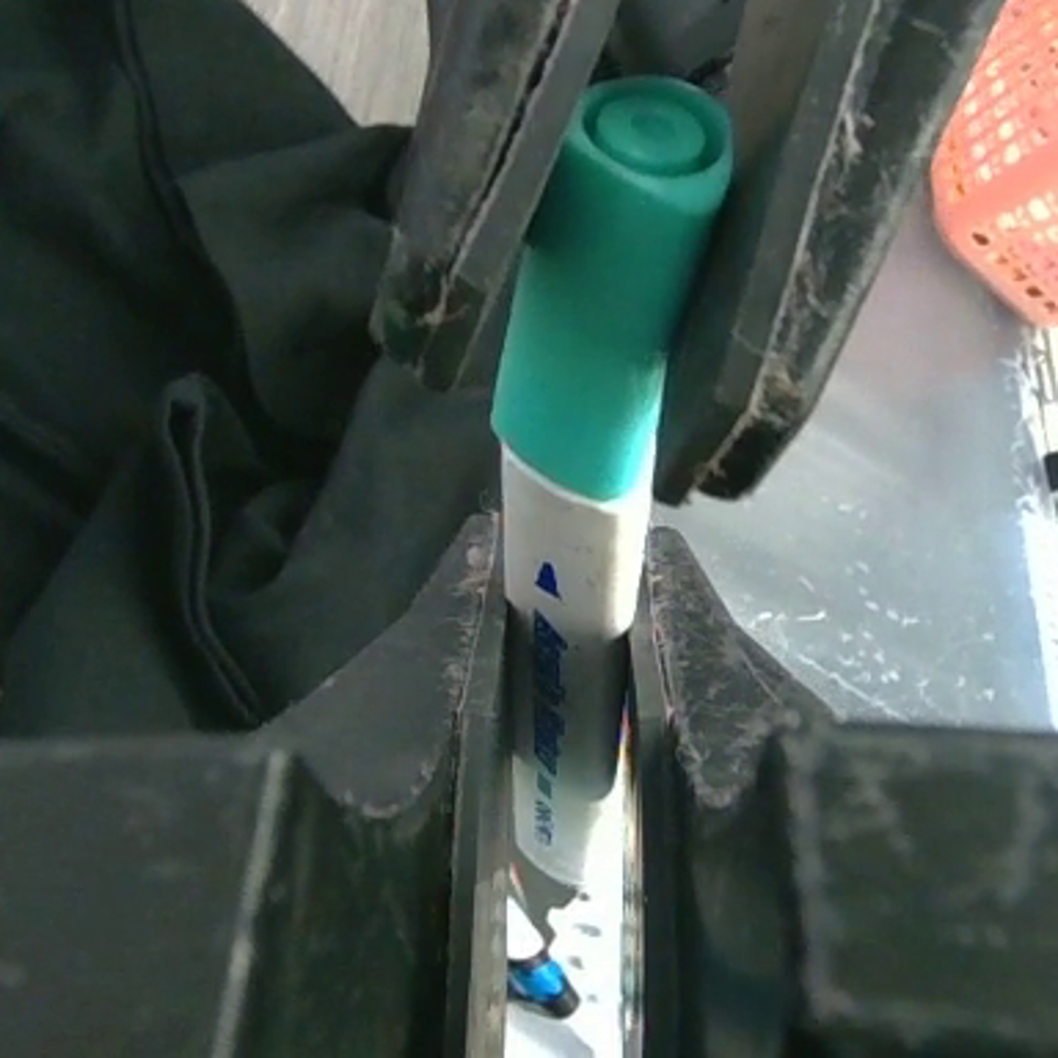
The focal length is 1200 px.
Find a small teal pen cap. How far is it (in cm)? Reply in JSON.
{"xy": [640, 180], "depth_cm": 8.3}
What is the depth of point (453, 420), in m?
0.34
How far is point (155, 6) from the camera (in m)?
0.41
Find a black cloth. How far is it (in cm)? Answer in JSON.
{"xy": [95, 180], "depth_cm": 37.1}
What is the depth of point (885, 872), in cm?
3.3
